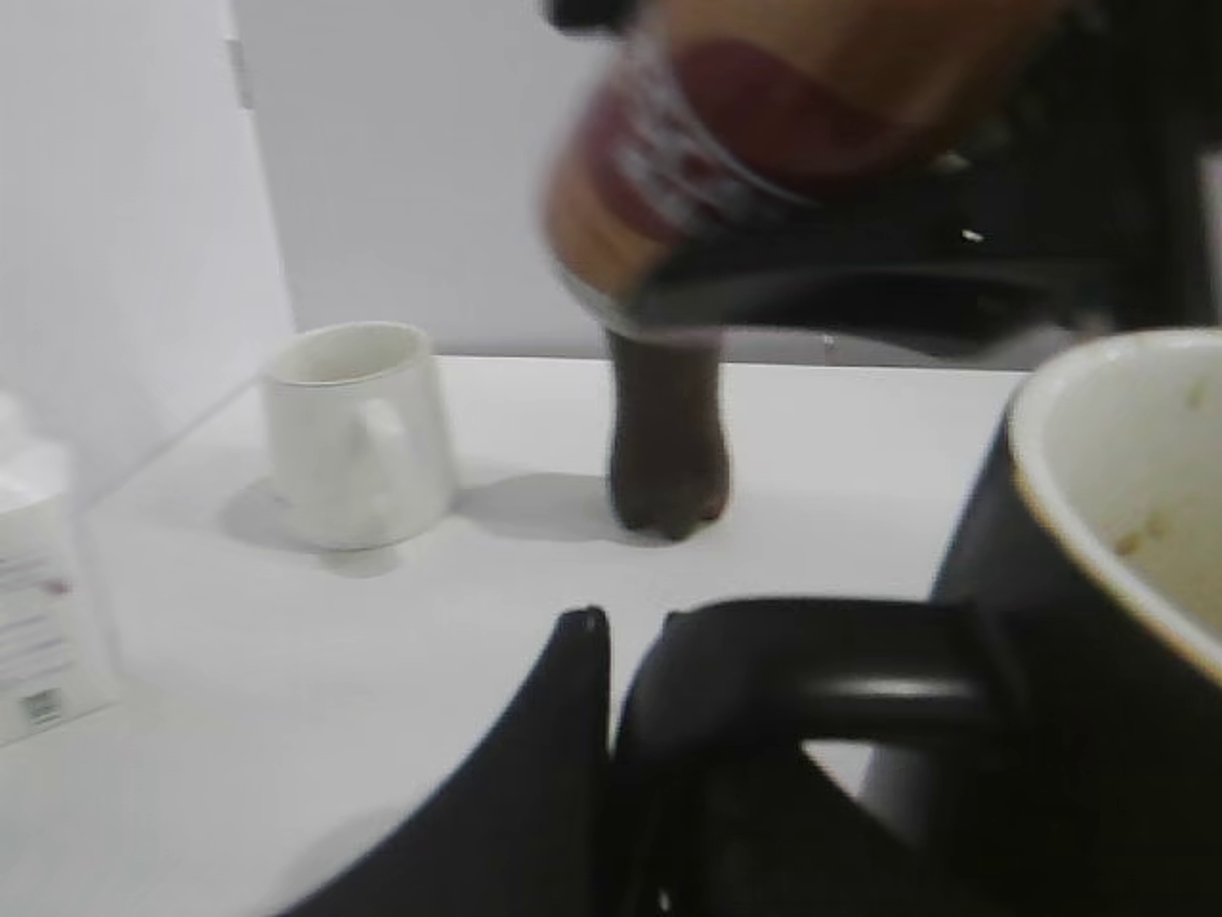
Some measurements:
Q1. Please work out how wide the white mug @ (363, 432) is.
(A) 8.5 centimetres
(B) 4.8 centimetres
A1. (A)

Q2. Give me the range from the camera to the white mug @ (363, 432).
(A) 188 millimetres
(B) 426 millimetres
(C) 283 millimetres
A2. (B)

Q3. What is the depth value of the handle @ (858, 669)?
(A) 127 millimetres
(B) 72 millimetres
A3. (B)

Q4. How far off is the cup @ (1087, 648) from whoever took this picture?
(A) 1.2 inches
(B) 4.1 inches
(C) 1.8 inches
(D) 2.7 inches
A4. (D)

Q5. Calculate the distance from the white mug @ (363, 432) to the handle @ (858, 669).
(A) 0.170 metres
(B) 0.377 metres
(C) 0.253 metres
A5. (B)

